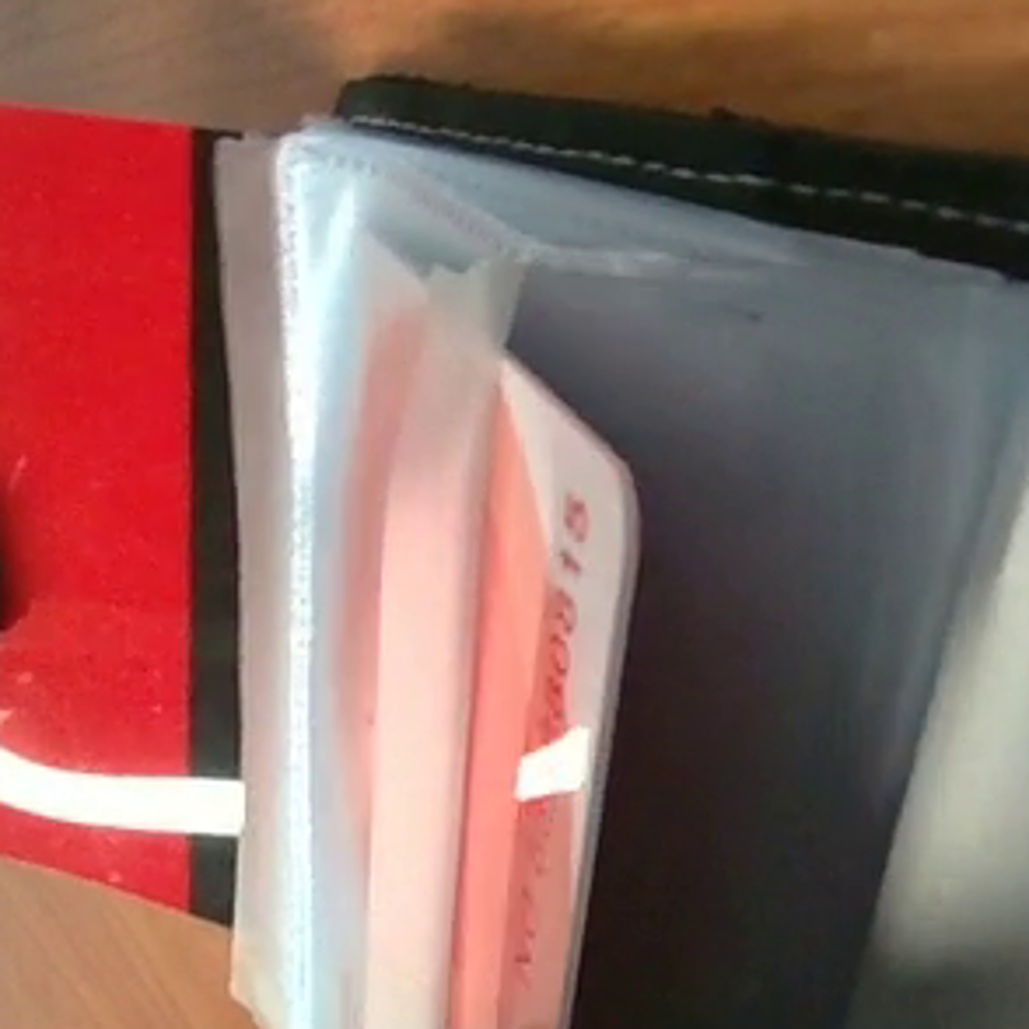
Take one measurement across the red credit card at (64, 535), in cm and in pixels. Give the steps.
Physical size ≈ 8.1 cm
Edges: (42, 112), (83, 874)
Size in the image = √((83 - 42)² + (874 - 112)²) = 763 px
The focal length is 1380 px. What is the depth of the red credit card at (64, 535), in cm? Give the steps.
Depth = focal length · physical size / size in the image = 1380 · 8.1 / 763 = 14.7 cm
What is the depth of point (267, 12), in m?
0.139
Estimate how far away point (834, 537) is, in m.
0.082
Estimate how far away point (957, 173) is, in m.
0.072
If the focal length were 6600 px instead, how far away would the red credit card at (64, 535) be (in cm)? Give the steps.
Depth = focal length · physical size / size in the image = 6600 · 8.1 / 763 = 70.1 cm
